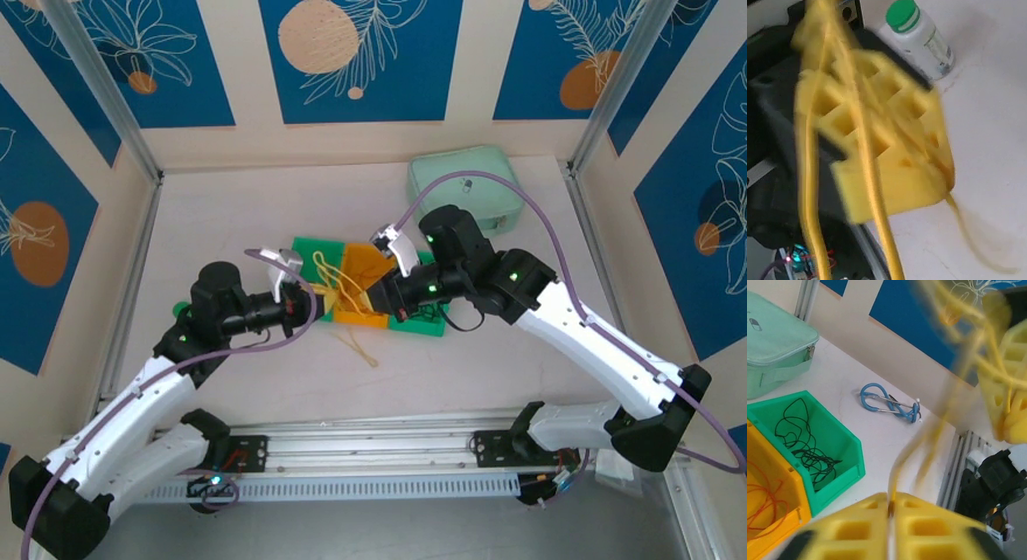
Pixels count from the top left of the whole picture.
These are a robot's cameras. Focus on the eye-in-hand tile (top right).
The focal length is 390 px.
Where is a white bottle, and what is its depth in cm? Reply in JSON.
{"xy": [921, 36], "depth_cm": 45.7}
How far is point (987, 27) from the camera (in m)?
0.511
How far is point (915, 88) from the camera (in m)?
0.146
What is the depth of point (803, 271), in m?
0.501
